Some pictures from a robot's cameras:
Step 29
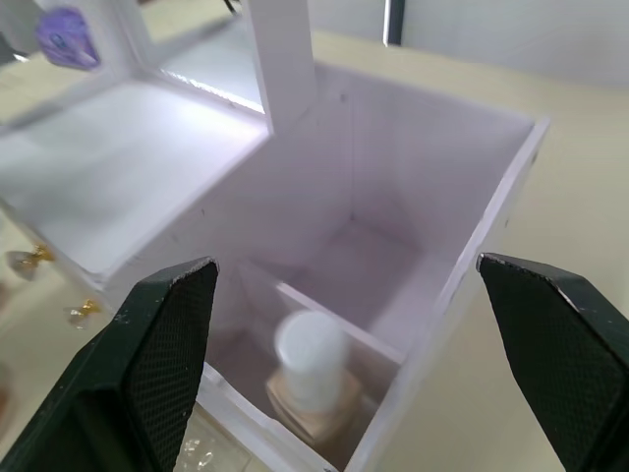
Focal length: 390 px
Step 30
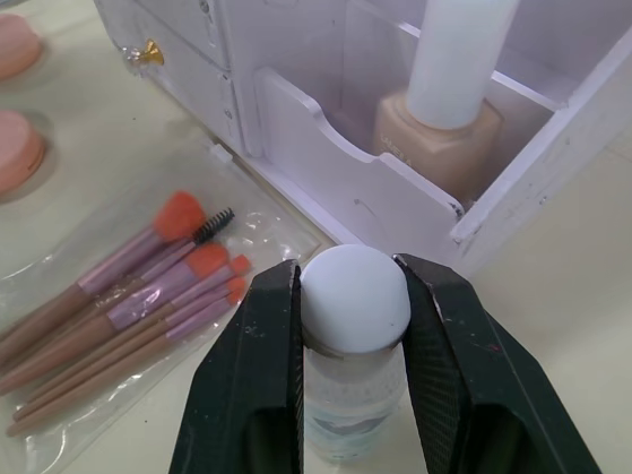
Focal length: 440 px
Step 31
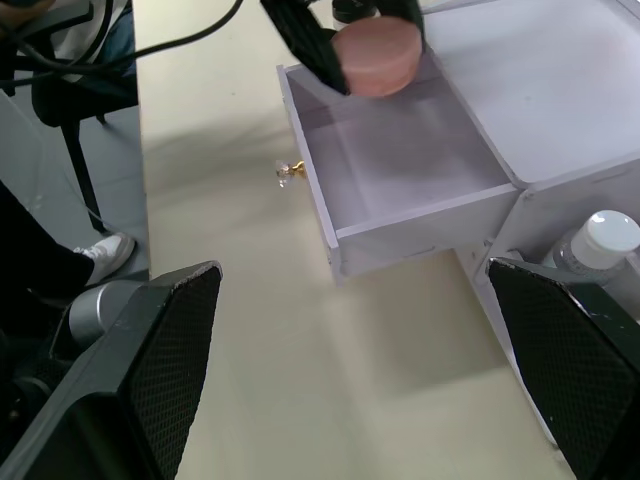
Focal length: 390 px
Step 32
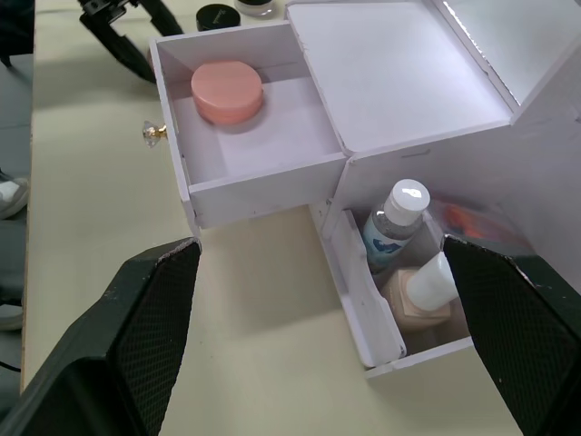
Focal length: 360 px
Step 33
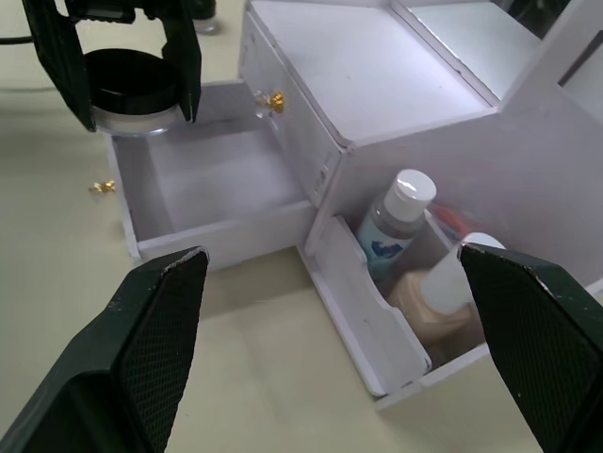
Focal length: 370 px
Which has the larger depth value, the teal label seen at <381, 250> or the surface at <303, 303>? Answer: surface at <303, 303>
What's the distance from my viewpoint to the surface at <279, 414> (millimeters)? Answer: 221
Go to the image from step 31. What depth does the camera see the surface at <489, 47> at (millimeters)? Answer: 244
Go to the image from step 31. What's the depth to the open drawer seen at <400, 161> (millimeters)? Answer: 249
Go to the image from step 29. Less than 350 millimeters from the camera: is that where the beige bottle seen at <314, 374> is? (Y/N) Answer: Y
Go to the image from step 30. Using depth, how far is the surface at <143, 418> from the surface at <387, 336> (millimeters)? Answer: 124
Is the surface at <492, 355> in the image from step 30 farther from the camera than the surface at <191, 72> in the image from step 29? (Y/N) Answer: N
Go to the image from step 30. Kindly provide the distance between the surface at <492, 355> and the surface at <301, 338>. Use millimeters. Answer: 33
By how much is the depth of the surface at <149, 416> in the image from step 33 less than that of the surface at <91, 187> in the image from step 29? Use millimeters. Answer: 133
